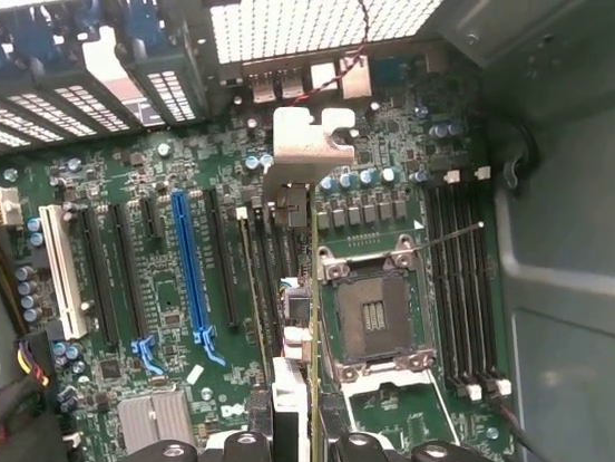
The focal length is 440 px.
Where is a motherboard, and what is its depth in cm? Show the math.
Pixel: (158, 265)
Edge pixels: (25, 300), (496, 255)
Size in pixels = sqrt((496 - 25)**2 + (300 - 255)**2) = 473 px
True size ~ 31.5 cm
Distance = focal length * true size / size in pixels = 440 * 31.5 / 473 = 29.3 cm
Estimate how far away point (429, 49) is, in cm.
26.1
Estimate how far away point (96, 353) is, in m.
0.29
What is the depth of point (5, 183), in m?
0.28
